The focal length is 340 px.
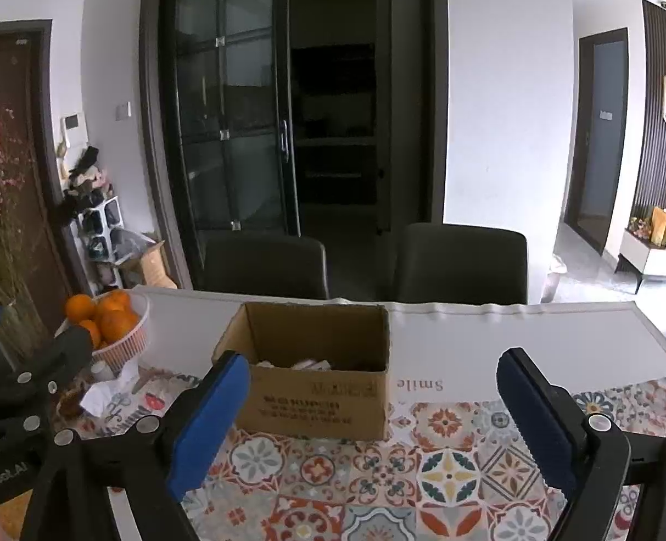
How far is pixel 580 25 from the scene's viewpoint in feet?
6.748

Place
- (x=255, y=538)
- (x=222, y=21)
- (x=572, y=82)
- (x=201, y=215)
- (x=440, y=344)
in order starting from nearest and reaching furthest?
(x=255, y=538) < (x=440, y=344) < (x=572, y=82) < (x=222, y=21) < (x=201, y=215)

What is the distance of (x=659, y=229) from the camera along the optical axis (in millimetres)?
1595

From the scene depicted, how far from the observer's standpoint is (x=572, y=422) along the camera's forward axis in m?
0.067

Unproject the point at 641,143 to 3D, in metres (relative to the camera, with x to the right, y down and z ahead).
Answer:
(2.319, -0.974, 1.633)

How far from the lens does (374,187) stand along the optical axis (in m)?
3.305

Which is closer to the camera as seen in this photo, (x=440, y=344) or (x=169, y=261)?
(x=440, y=344)

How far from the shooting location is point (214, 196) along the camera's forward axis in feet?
5.932

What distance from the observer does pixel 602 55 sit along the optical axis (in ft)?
6.805

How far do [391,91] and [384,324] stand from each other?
4.519 ft

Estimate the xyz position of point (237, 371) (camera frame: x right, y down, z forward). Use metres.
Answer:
(-0.035, 0.036, 0.114)

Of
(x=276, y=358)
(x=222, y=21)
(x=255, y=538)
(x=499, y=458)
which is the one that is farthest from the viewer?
(x=222, y=21)

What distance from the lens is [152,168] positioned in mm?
1658

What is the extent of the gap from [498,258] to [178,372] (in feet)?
2.768

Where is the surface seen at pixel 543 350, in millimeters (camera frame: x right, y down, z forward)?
(421, 168, 577)

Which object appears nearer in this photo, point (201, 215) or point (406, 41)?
point (406, 41)

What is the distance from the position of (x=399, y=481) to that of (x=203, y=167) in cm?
178.7

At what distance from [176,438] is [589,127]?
4.170 metres

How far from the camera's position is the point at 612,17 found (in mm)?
1525

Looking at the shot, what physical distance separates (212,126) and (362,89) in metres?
1.779

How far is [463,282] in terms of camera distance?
2.930 feet

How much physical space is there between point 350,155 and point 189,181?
6.096ft

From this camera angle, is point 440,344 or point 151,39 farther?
point 151,39
